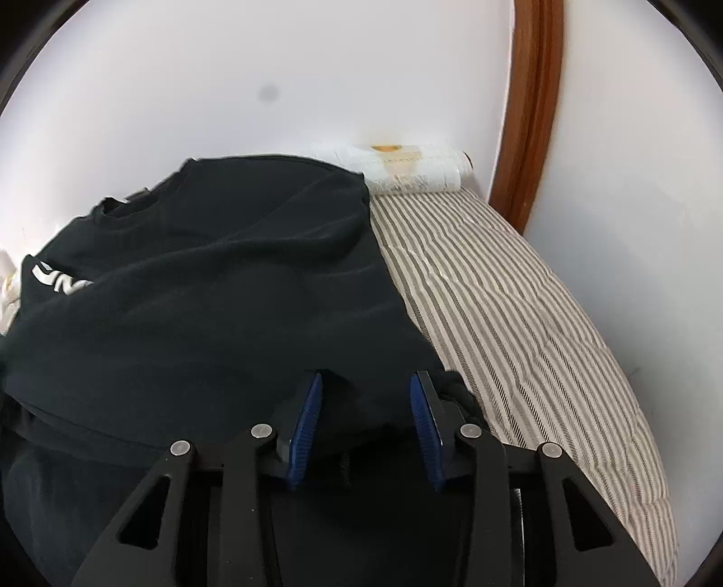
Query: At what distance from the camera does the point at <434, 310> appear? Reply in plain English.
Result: The estimated depth of the point at <434, 310> from the camera is 7.9 inches.
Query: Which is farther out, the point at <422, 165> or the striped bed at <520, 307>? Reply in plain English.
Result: Of the pair the point at <422, 165> and the striped bed at <520, 307>, the one farther out is the point at <422, 165>.
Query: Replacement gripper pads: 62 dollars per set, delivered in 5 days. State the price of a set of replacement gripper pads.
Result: 62 dollars
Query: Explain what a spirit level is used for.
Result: A spirit level is used to check whether a surface is perfectly horizontal or vertical.
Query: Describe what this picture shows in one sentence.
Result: A black garment lies on a striped padded surface against a white wall, with the two jaws of a gripper in the foreground.
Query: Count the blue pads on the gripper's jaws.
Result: There are two blue pads.
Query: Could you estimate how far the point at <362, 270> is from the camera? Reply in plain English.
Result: Seen from the camera, the point at <362, 270> lies at a depth of 7.9 inches.
